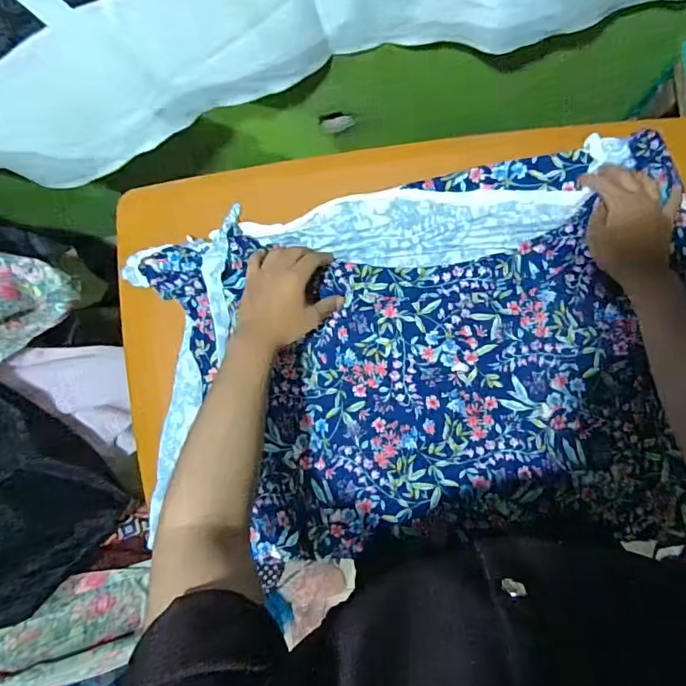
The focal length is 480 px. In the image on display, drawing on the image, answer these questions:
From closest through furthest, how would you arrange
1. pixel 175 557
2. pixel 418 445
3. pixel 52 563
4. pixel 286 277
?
pixel 175 557
pixel 286 277
pixel 418 445
pixel 52 563

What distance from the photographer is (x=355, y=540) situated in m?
0.575

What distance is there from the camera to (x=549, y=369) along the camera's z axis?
53.3 cm

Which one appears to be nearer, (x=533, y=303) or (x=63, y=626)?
(x=533, y=303)

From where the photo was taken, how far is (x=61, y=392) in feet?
2.356

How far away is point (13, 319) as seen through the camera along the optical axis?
74.0cm

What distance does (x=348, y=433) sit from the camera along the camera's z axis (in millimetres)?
577

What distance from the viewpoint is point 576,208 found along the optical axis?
0.521 metres

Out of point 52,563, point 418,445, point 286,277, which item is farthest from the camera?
point 52,563

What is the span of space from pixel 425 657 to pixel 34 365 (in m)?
0.683

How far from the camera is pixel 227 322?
586 mm

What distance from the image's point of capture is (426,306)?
55.5cm

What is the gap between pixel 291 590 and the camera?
1267 mm

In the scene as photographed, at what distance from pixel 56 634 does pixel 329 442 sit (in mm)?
534

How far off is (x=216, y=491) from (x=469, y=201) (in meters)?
0.409

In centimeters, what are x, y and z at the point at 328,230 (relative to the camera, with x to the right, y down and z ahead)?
(-1.5, -13.0, 57.2)

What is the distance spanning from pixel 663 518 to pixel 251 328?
500mm

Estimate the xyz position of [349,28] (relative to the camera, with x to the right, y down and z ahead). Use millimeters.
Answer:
(11, -405, 637)

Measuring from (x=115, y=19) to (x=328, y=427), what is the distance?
1.566ft

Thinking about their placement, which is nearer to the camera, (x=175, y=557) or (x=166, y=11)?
(x=175, y=557)

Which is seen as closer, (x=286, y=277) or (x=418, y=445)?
(x=286, y=277)

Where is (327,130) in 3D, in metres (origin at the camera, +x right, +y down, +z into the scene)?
(-0.024, -0.376, 0.874)

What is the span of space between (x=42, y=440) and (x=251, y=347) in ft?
1.295
